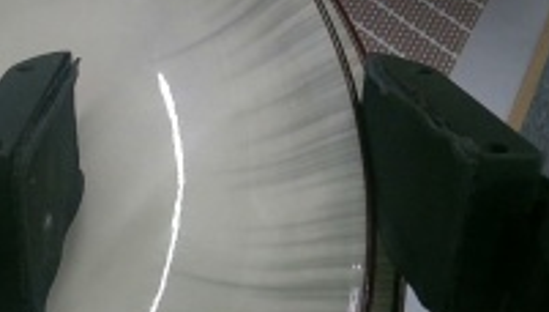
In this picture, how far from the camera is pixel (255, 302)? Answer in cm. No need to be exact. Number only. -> 11
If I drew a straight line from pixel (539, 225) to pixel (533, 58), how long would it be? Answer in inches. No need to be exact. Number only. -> 5
